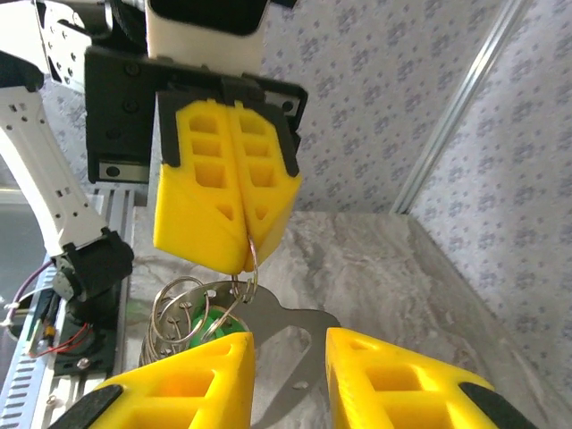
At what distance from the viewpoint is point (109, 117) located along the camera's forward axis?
14.6 cm

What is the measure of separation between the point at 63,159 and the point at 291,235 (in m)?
0.474

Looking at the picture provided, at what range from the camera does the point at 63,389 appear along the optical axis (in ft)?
1.422

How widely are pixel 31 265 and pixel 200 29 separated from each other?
58.2 cm

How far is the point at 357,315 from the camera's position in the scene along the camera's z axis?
2.130 feet

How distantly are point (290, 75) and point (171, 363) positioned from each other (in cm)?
69.9

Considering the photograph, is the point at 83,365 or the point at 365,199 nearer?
the point at 83,365

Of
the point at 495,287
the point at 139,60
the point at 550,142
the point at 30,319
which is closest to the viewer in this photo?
the point at 139,60

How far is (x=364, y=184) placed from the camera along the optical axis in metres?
0.952

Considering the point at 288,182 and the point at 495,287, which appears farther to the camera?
the point at 495,287

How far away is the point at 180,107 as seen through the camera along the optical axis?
0.418 ft

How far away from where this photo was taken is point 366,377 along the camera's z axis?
6.7cm

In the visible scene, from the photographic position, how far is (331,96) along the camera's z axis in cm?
75.4

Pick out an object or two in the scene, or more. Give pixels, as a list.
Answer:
- green key (217, 327)
- keyring (167, 315)

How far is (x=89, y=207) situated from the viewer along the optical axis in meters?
0.440

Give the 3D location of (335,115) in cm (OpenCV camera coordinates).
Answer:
(10.9, -22.4, 79.0)

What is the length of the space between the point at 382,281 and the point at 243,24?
0.678 m

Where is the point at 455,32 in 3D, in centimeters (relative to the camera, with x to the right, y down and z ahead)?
(36.0, -39.1, 74.1)
